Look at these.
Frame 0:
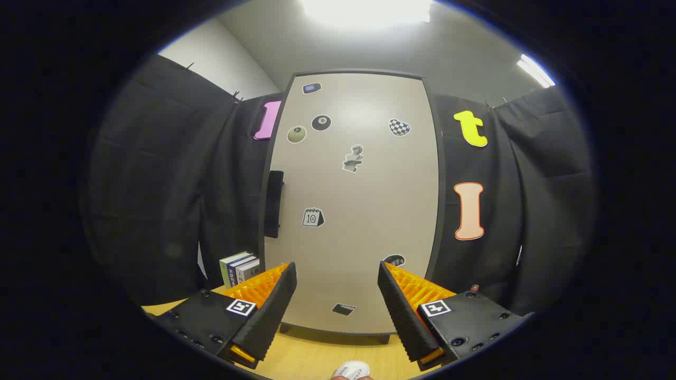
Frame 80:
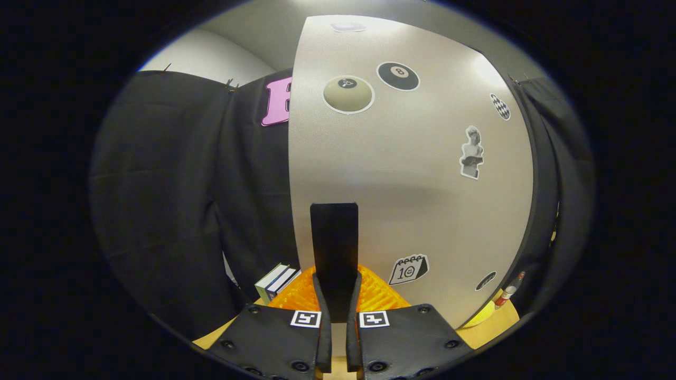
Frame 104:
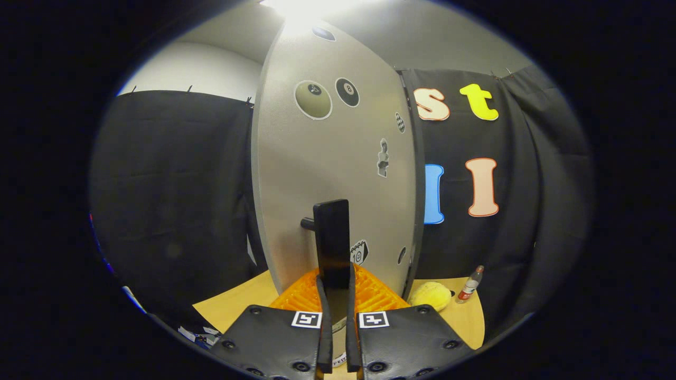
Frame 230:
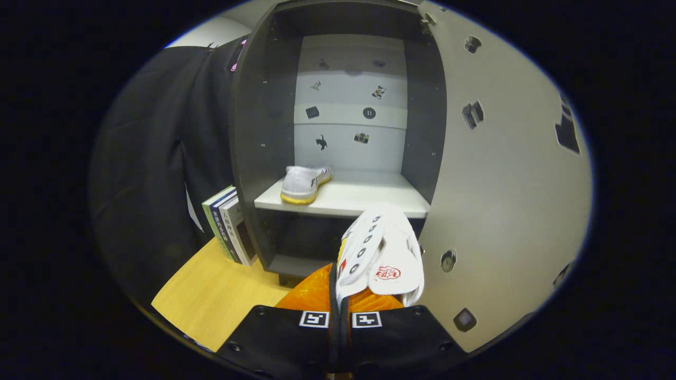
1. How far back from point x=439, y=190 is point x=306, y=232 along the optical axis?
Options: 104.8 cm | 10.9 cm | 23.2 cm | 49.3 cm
23.2 cm
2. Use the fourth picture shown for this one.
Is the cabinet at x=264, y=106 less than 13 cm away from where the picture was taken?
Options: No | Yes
No
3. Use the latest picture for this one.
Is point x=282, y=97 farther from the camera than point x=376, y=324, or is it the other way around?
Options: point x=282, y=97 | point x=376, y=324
point x=282, y=97
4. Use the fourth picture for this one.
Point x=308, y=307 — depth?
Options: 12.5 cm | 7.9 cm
7.9 cm
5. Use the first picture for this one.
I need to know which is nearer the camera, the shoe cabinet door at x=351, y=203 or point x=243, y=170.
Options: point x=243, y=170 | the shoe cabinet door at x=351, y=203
the shoe cabinet door at x=351, y=203
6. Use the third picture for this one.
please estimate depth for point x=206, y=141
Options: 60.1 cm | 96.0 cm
60.1 cm
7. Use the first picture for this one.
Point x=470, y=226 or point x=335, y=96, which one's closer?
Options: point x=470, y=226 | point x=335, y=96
point x=335, y=96
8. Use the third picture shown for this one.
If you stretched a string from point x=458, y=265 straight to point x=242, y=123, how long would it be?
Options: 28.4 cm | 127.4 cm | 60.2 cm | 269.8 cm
127.4 cm
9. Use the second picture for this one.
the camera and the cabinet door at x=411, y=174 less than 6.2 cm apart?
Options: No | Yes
No
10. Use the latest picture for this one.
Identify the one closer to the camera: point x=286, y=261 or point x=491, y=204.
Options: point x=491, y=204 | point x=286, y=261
point x=491, y=204
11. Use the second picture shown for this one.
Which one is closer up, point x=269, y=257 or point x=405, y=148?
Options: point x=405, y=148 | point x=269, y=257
point x=405, y=148
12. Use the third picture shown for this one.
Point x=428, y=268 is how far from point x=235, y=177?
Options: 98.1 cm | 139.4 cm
98.1 cm
